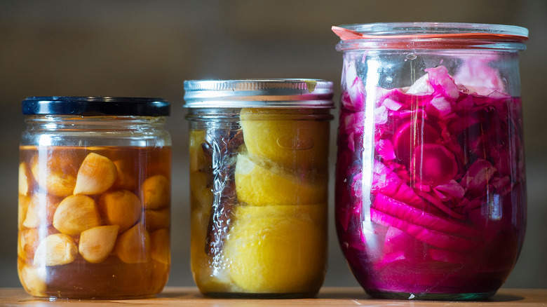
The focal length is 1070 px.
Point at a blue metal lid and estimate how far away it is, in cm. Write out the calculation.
Location: (95, 106)
Edge pixels: (22, 106), (170, 107)
Size in the image = √((170 − 22)² + (107 − 106)²) = 148 px
Actual size ≈ 8.7 cm
Distance = focal length × actual size ÷ size in the image = 1070 × 8.7 ÷ 148 = 62.9 cm
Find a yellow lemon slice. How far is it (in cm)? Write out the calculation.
Location: (277, 249)
Edge pixels: (224, 254), (325, 244)
Size in the image = √((325 − 224)² + (254 − 244)²) = 101 px
Actual size ≈ 6.1 cm
Distance = focal length × actual size ÷ size in the image = 1070 × 6.1 ÷ 101 = 64.6 cm
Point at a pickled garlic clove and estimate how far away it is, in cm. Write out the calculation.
Location: (76, 214)
Edge pixels: (53, 223), (96, 207)
Size in the image = √((96 − 53)² + (223 − 207)²) = 46 px
Actual size ≈ 2.7 cm
Distance = focal length × actual size ÷ size in the image = 1070 × 2.7 ÷ 46 = 62.8 cm
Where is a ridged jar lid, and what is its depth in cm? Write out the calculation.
Location: (259, 93)
Edge pixels: (185, 93), (332, 93)
Size in the image = 332 − 185 = 147 px
Actual size ≈ 8.9 cm
Distance = focal length × actual size ÷ size in the image = 1070 × 8.9 ÷ 147 = 64.8 cm
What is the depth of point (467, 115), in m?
0.613
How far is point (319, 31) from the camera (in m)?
0.809
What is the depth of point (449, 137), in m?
0.612
